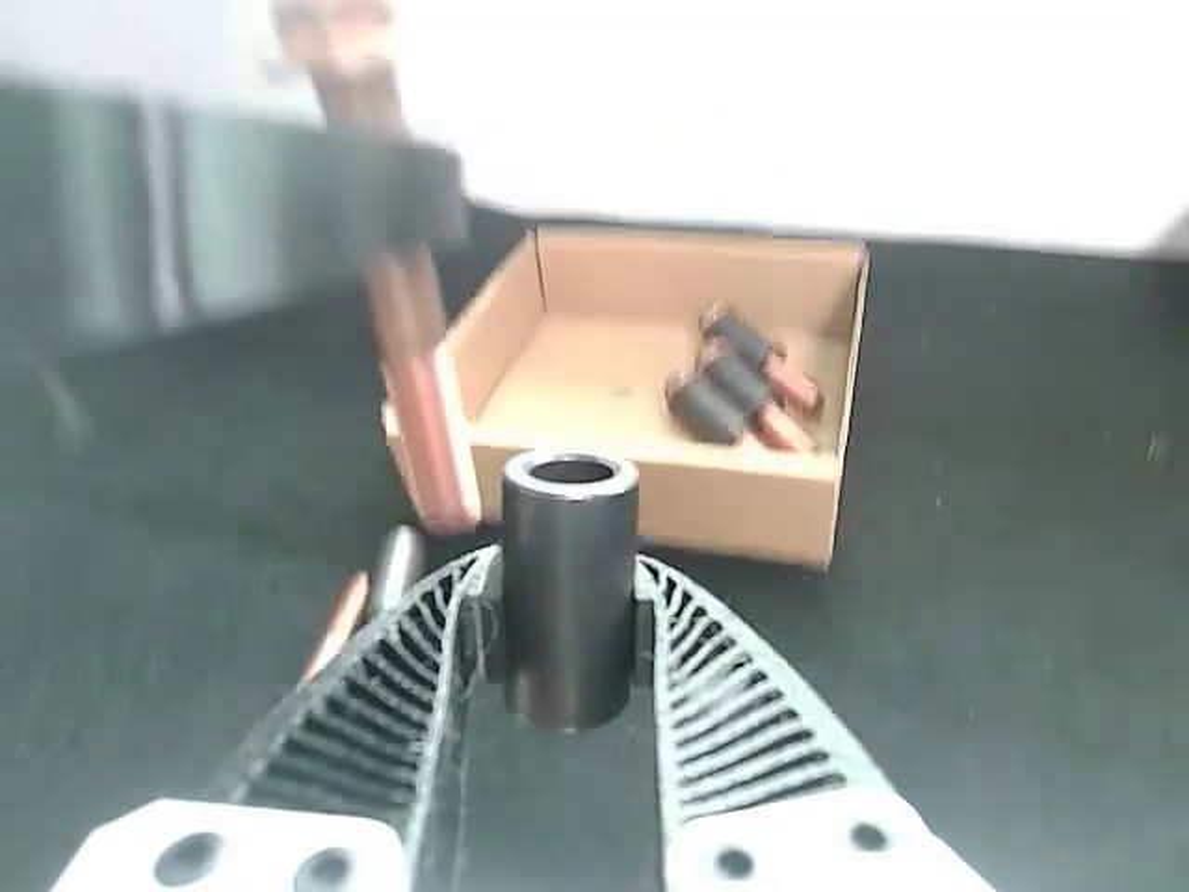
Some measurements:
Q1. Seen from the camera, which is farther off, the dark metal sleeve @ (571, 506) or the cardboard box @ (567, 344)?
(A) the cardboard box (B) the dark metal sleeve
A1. (A)

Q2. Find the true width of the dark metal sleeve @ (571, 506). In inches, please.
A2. 0.7 in

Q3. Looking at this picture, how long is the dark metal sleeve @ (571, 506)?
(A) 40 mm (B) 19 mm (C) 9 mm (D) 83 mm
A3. (A)

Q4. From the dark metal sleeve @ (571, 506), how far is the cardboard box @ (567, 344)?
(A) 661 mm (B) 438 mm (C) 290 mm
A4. (C)

